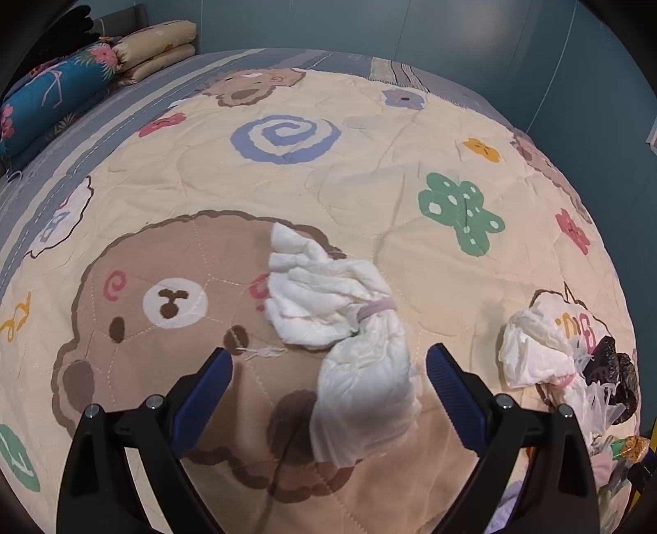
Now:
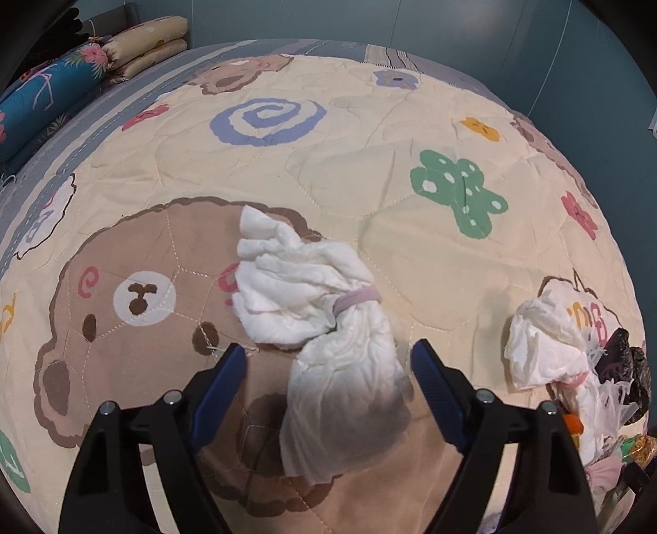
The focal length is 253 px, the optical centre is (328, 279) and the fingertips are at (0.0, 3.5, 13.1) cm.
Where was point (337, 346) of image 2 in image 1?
[361, 347]
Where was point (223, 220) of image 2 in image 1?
[250, 234]
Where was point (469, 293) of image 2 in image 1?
[469, 304]
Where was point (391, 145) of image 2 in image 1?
[401, 168]
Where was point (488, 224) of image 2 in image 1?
[486, 242]
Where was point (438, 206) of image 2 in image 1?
[442, 226]
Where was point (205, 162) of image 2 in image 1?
[228, 176]
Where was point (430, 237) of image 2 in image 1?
[435, 255]
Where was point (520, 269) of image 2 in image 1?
[513, 283]
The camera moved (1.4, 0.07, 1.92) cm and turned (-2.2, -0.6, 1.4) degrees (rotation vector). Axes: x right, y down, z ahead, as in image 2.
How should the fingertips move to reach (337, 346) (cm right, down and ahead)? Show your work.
Same point in image 1: (361, 347)
Lens distortion: small
Without the rotation = (361, 347) rotated by (2.2, 0.6, -1.4) degrees = (365, 336)
Disparity in x = 365 − 337 = 28 px
Pixels from centre = 365 − 328 = 37 px
Depth = (focal length × move right − pixels from centre × move ahead) ÷ disparity = (253 × 1.4 − 37 × 1.92) ÷ 28 = (354.2 − 71.04) ÷ 28 = 283.16 ÷ 28 = 10.1 cm
Right of the camera = (x − centre x) × depth ÷ focal length = (337 − 328) × 10.1 ÷ 253 = 0.4 cm
Down from the camera = (y − centre y) × depth ÷ focal length = (346 − 279) × 10.1 ÷ 253 = 2.7 cm
From the fingertips = (right, down, depth) − fingertips = (0.4, 2.7, 10.1) − (0.0, 3.5, 13.1) = (0.4, -0.8, -3.0) cm
Would the fingertips close on that exact spot? maybe
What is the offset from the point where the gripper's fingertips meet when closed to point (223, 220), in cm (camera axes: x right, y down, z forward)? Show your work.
Same point in image 1: (250, 234)
Lens distortion: too large to triangulate
Estimated depth ≈ 14.8 cm
Right of the camera ≈ -6.7 cm
Down from the camera ≈ -3.7 cm
From the fingertips = (right, down, depth) − fingertips = (-6.7, -3.7, 14.8) − (0.0, 3.5, 13.1) = (-6.7, -7.2, 1.7) cm
Would the fingertips close on that exact spot? no
